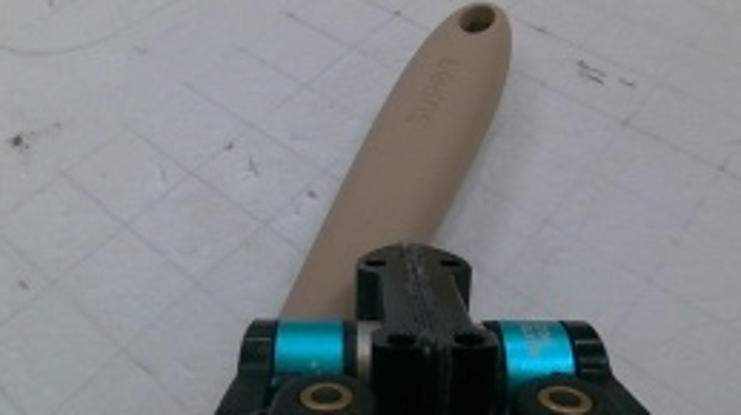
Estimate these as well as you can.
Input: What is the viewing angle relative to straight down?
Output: ~39°
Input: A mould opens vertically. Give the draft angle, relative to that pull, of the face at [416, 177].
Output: ~81°
